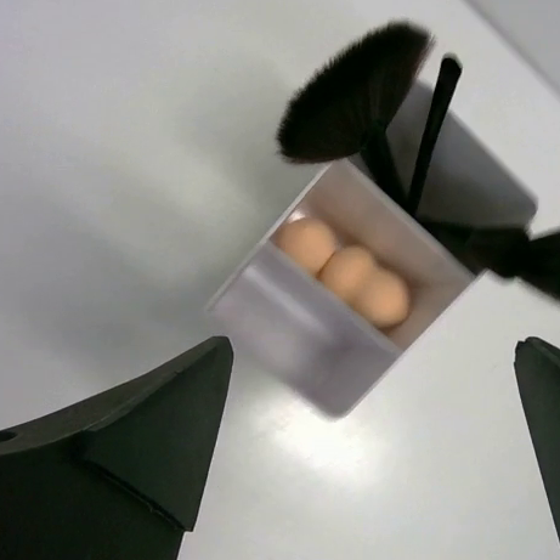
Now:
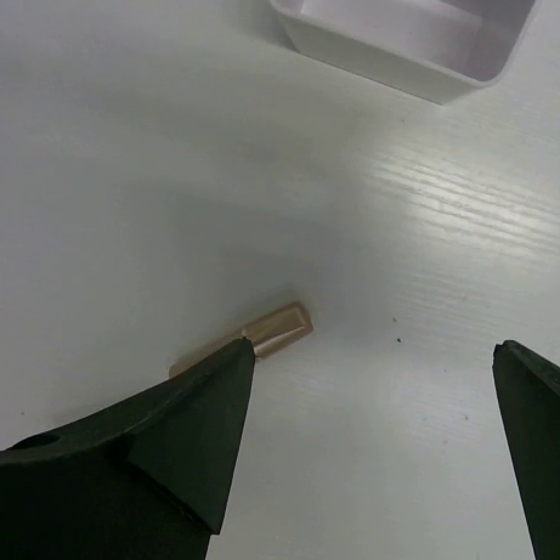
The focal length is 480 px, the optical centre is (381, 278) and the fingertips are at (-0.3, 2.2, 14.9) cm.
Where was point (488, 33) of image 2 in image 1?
[343, 371]
